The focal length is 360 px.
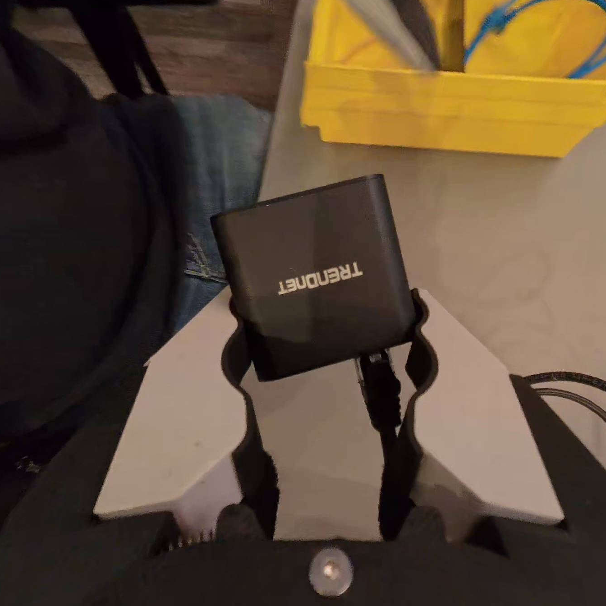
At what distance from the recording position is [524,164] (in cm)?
38.7

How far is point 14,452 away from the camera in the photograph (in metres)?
0.269

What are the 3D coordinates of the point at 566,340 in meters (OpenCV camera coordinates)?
(0.252, 0.037, 0.325)

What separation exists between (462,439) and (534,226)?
0.377 metres

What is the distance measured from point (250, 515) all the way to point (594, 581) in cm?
5.2

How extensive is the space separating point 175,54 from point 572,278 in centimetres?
158.9

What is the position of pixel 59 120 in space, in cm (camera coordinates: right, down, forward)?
(-17.1, -12.8, 28.1)

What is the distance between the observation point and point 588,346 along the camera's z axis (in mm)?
322

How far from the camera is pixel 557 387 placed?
0.313m

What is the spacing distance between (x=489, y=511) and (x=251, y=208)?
0.298 ft

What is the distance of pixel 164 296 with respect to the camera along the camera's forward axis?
0.346m

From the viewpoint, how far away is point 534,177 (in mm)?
381

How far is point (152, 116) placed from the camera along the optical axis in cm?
41.1

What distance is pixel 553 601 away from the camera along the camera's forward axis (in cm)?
4.2

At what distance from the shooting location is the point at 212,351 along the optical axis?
97 mm

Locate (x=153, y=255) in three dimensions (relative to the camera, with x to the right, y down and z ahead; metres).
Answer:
(-0.133, -0.041, 0.343)
